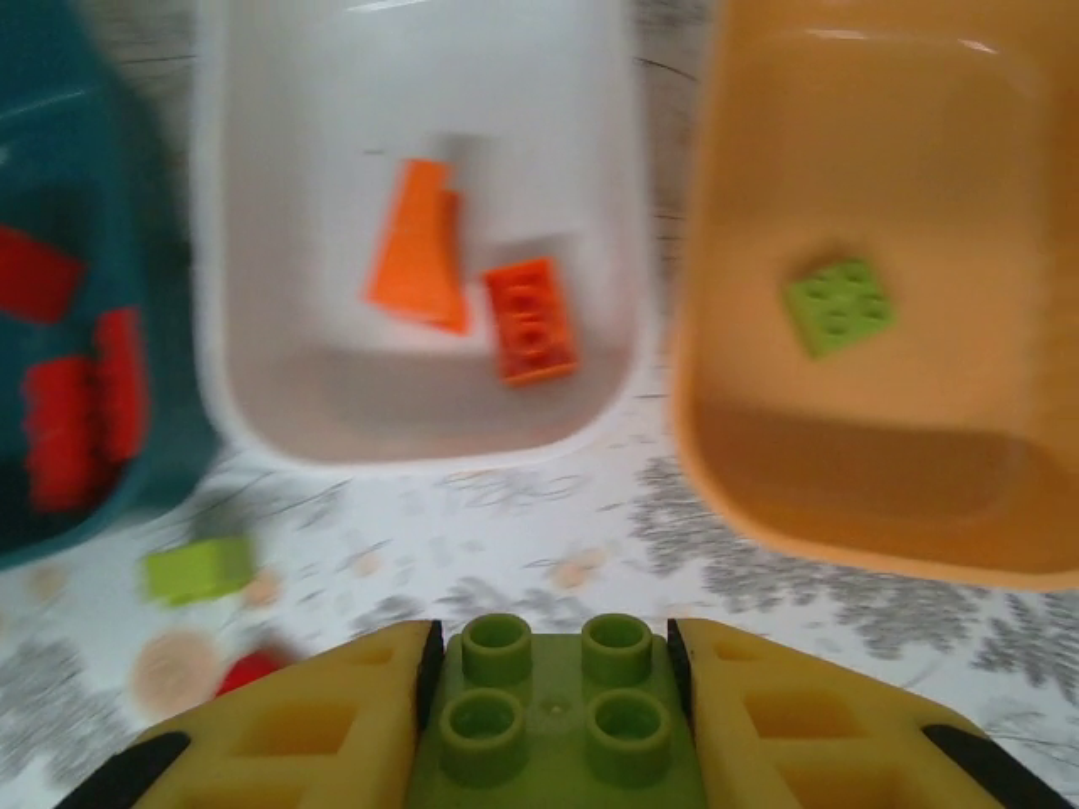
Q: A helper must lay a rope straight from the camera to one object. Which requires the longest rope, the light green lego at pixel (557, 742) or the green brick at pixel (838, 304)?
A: The green brick.
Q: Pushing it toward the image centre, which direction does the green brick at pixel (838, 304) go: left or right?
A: Left.
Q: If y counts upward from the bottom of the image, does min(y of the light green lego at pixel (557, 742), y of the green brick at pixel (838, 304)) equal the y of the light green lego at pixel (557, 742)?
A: Yes.
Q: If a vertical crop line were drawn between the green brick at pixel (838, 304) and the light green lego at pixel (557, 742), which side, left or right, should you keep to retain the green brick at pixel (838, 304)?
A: Right.
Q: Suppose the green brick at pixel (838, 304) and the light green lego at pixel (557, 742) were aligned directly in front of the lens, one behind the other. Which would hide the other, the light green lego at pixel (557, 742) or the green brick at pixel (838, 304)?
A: The light green lego.
